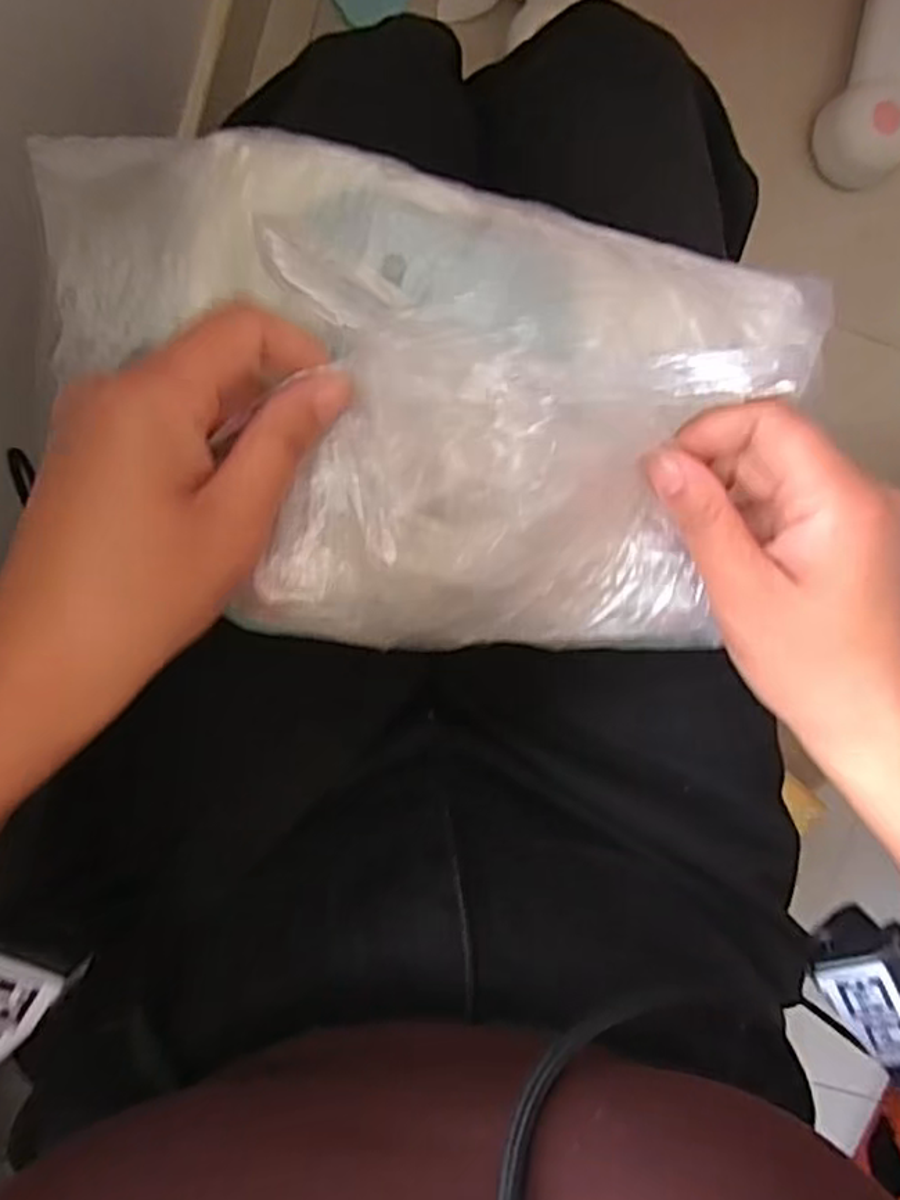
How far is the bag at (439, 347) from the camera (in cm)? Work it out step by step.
Edge pixels: (26, 146), (815, 369)
True size ~ 27.9 cm
Size in pixels = sqrt((815 - 26)**2 + (369 - 146)**2) = 820 px
Focal length ~ 820 px
Distance = focal length * true size / size in pixels = 820 * 27.9 / 820 = 27.9 cm
